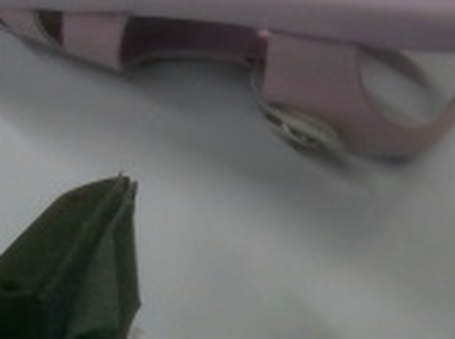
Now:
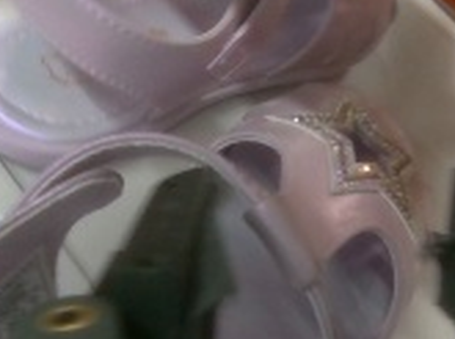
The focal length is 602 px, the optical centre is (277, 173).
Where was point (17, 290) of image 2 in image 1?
out of view
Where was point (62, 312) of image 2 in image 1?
on the gripper
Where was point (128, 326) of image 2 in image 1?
on the gripper
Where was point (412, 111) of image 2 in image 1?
out of view
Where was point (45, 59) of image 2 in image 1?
out of view
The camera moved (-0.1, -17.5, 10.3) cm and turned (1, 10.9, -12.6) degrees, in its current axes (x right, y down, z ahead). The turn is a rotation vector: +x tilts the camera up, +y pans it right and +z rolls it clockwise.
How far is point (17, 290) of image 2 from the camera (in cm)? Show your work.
Match in image 1: out of view, so can't triangulate
Depth ≈ 10.9 cm
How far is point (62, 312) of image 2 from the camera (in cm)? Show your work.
Match in image 1: it moves with the camera, so can't triangulate
Depth ≈ 6.8 cm
